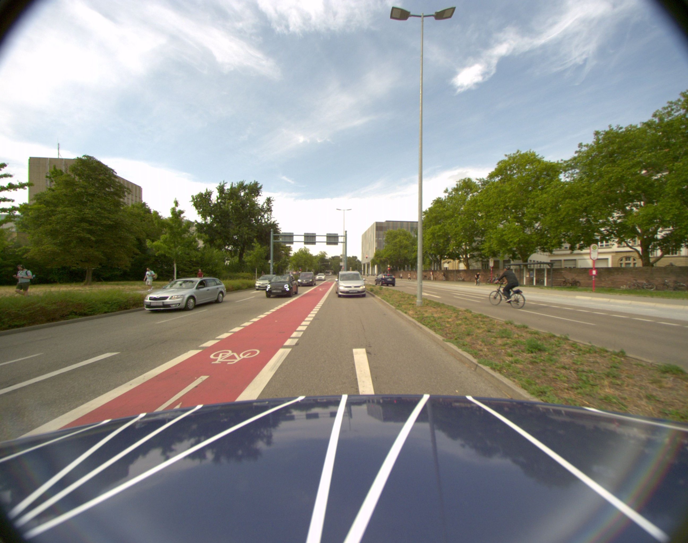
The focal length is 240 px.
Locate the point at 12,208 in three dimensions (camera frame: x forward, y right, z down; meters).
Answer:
(14.53, -20.02, -3.95)

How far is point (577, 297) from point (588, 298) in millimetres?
961

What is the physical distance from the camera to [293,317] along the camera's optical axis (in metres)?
9.34

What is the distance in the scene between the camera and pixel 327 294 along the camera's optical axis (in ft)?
62.1

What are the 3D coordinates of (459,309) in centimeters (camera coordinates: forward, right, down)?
(1077, 506, 157)

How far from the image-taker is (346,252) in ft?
118

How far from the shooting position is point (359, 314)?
1002 centimetres

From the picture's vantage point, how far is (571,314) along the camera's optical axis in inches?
423

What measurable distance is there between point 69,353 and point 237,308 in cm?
663

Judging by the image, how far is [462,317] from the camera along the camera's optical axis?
27.1 feet

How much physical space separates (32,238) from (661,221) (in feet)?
172

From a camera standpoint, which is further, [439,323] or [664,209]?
[664,209]

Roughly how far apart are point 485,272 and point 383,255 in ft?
115

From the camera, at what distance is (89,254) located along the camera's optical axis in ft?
63.4

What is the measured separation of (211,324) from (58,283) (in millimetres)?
27685

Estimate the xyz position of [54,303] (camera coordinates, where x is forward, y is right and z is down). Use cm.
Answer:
(827, -995, 100)

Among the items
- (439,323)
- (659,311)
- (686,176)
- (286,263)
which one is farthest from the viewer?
(286,263)

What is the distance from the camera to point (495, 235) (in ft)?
96.0

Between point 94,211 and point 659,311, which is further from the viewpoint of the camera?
point 94,211

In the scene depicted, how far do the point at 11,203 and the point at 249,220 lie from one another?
2870 centimetres

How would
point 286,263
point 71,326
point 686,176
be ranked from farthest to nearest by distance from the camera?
point 286,263
point 686,176
point 71,326

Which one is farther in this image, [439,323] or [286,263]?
[286,263]

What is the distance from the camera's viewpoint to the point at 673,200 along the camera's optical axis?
62.7 feet
